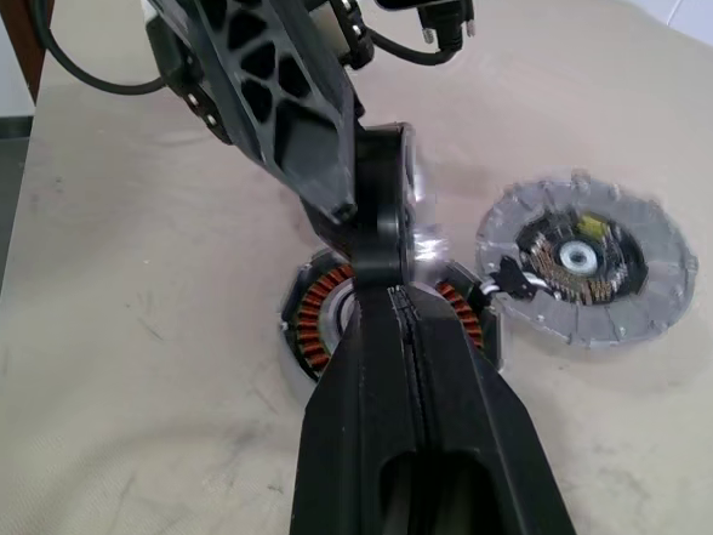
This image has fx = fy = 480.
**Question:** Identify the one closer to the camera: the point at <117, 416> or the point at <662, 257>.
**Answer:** point at <117, 416>

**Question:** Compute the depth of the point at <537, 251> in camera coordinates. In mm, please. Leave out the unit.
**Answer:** 207

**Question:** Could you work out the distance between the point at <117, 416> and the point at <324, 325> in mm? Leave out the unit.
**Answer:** 83

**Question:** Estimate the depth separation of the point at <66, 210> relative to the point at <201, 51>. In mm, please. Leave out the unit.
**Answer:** 145

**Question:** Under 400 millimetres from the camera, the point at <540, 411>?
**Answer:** Yes.

